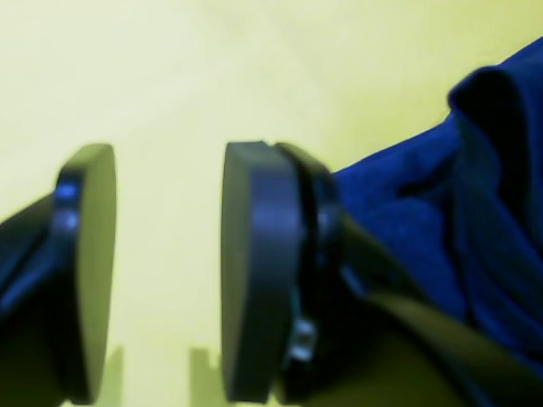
Q: Could you estimate how far the point at (124,338) is from the camera?
A: Looks like 19.3 cm.
Q: Is the point at (451,379) more remote from the camera than the point at (338,377)? True or false?
A: False.
Q: is the point at (267,215) further away than 4 cm from cam
True or false?
A: True.
Q: Is the gap between the camera and the point at (363,406) smaller than 20 cm? True or false?
A: True.
Q: In this picture, how far from the camera is the point at (105,68)?
A: The point at (105,68) sits about 22.6 cm away.
Q: Report the depth value at the point at (38,115).
A: Somewhere near 21.7 cm.
